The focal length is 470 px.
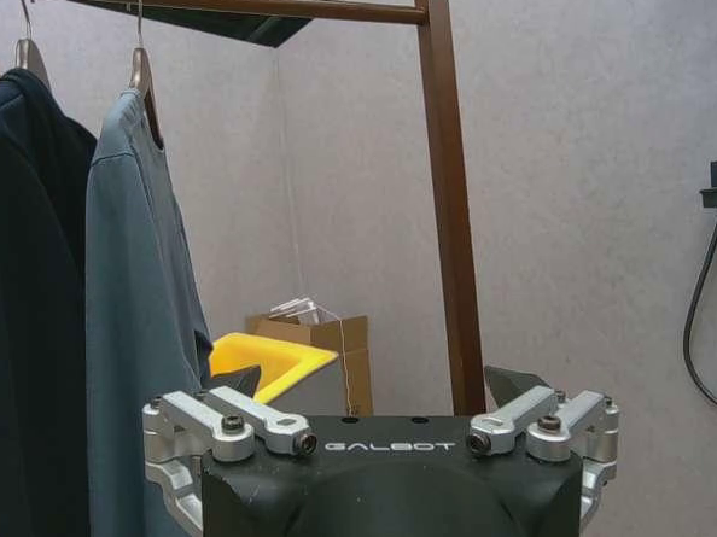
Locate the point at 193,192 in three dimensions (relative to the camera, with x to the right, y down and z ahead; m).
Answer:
(-0.787, -0.364, 2.241)

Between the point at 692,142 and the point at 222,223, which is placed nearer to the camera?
the point at 692,142

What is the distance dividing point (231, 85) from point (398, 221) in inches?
46.54

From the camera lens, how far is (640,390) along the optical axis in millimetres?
1287

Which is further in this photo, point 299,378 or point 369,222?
point 369,222

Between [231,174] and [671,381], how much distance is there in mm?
1983

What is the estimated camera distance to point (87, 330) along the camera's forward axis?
0.352m

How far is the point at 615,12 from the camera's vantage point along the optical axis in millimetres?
1254

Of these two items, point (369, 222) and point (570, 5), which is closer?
point (570, 5)

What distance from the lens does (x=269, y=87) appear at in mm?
2487

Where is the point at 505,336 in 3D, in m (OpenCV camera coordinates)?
(0.494, 0.228, 1.600)

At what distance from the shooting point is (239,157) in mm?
2376

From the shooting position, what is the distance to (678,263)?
119.1 cm

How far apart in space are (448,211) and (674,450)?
1040 millimetres

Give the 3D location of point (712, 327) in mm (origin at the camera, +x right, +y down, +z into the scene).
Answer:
(858, 143, 1150)

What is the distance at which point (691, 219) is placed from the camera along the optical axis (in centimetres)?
116.5

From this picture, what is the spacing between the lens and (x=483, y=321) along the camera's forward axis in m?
1.655

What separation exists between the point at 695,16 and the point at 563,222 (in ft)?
1.894

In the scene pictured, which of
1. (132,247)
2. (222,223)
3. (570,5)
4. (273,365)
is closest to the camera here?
(132,247)

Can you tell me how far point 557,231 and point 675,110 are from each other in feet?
1.389

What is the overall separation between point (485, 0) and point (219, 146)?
138.3cm

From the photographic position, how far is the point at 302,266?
97.50 inches

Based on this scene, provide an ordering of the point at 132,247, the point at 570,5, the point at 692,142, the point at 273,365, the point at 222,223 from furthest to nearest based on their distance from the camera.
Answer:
the point at 222,223
the point at 273,365
the point at 570,5
the point at 692,142
the point at 132,247
